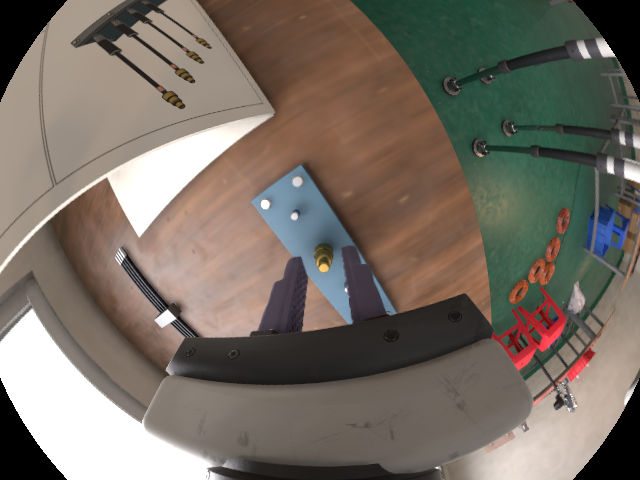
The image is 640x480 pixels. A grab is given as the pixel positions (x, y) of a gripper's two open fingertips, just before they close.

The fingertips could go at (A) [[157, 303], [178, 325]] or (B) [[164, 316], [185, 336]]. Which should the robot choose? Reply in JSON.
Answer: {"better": "A", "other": "finger_hits_object"}

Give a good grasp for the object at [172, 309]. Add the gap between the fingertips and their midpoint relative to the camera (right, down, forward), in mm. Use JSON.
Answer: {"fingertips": [[158, 303], [179, 324]], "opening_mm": 38, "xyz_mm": [-195, 96, 211]}

